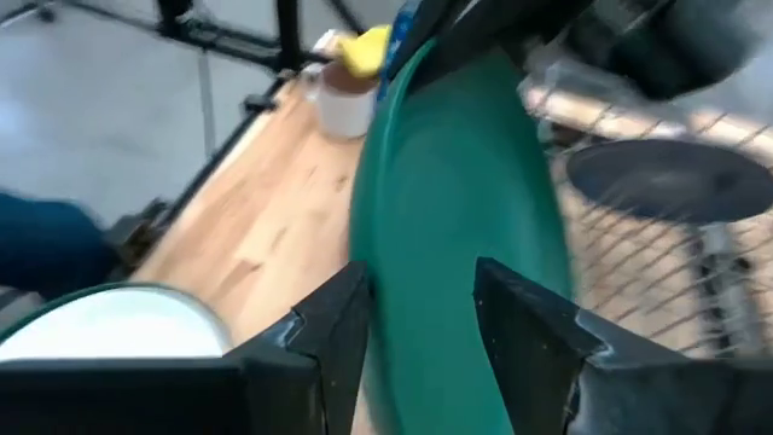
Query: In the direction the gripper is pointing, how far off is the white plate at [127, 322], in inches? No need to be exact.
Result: 10
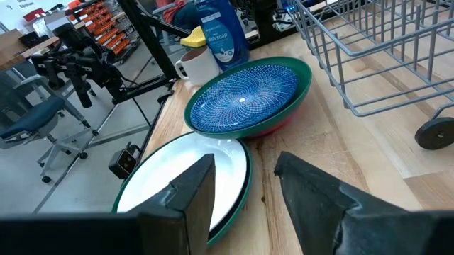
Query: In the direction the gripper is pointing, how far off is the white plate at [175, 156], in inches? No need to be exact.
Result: 12
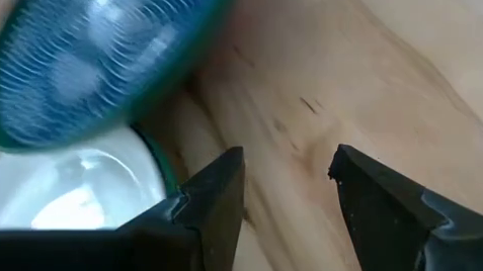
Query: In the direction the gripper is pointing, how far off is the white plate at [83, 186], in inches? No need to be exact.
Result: 5
